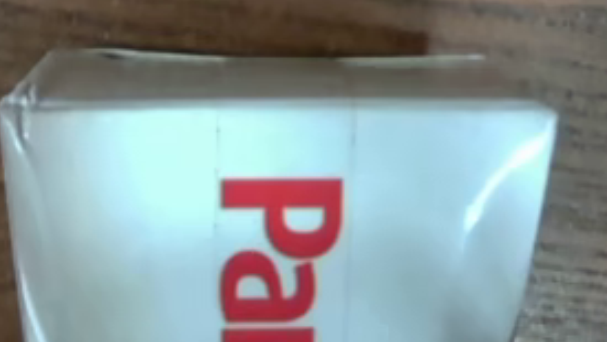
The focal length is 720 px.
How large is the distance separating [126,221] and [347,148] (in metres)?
0.021

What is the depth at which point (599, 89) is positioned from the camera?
0.097 m

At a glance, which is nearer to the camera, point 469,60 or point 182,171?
point 182,171

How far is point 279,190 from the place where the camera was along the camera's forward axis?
6.6cm

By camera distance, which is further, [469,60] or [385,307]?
[469,60]

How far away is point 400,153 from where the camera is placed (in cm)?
6.6

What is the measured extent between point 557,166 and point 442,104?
41 mm

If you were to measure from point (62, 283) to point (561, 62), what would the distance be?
0.067 metres

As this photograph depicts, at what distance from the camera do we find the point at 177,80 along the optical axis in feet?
0.237

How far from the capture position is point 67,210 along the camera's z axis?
0.065 meters

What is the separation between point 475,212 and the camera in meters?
0.069

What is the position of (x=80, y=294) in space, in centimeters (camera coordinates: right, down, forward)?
(-2.1, 1.1, 6.8)

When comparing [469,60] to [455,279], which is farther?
[469,60]

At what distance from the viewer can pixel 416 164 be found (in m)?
0.066

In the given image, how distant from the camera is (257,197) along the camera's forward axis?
66 mm

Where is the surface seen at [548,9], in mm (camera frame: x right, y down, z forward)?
(32, -21, 92)

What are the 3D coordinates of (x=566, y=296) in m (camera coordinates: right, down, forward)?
(0.038, 0.018, 0.108)

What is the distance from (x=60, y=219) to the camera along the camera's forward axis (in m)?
0.065

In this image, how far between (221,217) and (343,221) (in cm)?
1.1
